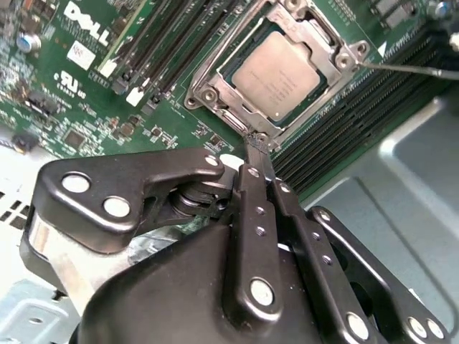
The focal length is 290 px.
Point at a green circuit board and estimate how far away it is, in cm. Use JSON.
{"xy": [92, 97], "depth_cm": 18.1}
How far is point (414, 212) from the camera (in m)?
0.157
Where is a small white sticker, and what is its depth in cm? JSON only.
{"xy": [79, 51], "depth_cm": 16.6}
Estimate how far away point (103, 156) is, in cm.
8.6
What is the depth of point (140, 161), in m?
0.093
